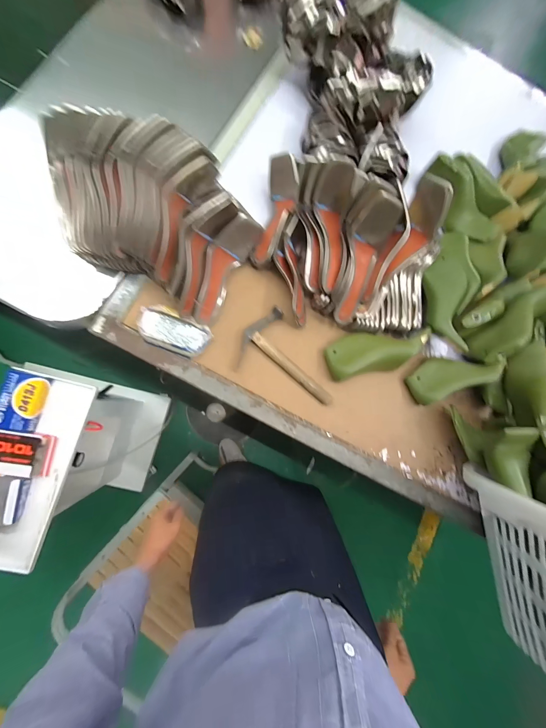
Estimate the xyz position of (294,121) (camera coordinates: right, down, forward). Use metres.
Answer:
(0.053, -0.590, 0.664)

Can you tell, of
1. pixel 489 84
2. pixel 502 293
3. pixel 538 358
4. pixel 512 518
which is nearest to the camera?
pixel 512 518

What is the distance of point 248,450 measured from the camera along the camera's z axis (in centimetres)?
126.9

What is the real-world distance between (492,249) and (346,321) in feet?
1.359

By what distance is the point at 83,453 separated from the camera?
823 millimetres

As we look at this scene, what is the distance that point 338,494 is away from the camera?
1.638m

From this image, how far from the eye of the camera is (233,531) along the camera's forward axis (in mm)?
638

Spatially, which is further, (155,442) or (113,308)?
(155,442)

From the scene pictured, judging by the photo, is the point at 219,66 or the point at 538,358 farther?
the point at 219,66

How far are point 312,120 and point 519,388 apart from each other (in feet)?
2.344

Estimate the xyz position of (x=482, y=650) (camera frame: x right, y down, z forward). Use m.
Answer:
(0.796, 1.087, 1.035)

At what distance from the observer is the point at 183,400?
1228 millimetres

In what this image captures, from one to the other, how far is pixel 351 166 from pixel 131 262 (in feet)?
1.463

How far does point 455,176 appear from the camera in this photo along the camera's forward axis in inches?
23.92

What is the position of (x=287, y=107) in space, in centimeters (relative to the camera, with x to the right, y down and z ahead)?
(3.6, -62.2, 66.1)

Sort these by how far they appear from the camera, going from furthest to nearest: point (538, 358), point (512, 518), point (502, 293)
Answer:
point (502, 293) → point (538, 358) → point (512, 518)

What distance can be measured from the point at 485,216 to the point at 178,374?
2.668 feet

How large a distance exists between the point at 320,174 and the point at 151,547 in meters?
0.722

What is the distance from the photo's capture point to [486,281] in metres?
0.594

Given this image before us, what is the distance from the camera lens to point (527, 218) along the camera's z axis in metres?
0.659

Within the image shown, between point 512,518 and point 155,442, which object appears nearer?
point 512,518

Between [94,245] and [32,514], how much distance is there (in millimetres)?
557

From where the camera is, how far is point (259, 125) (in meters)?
0.654
